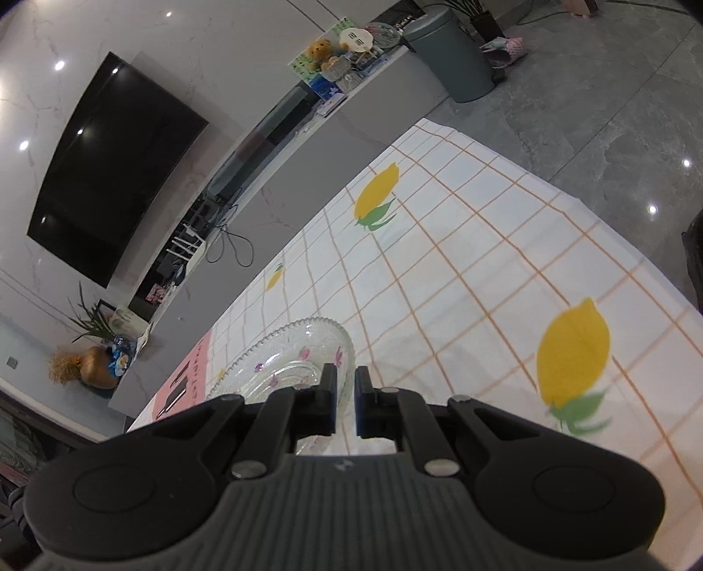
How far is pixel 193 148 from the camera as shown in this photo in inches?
56.76

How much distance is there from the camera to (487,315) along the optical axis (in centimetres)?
22.3

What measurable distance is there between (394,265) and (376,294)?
1.32 inches

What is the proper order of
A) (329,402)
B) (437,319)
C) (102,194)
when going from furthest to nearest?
(102,194), (437,319), (329,402)

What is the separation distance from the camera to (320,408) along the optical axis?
3.72 inches

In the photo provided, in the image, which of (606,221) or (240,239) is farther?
(240,239)

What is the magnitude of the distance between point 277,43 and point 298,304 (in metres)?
1.485

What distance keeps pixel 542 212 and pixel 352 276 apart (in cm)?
21.1

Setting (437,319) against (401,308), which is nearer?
(437,319)

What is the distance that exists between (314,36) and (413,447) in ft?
5.729

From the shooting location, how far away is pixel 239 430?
8.0 cm

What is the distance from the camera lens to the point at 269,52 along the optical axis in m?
1.237

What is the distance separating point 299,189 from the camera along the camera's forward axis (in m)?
1.460

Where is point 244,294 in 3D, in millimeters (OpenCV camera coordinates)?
(-182, -3, 575)

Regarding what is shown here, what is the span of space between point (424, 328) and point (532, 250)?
0.107 meters

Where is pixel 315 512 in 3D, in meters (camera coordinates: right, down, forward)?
(-0.005, 0.034, 0.044)

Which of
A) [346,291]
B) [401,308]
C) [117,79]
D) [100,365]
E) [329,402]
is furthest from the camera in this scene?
[100,365]

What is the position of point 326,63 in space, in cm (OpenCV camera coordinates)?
(-9.2, -108.2, 125.2)

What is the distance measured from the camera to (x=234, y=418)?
0.079m

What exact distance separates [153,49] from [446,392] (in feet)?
5.983

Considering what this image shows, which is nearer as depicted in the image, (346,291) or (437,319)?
(437,319)

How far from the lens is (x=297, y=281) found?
0.450 meters

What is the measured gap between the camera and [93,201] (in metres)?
1.346
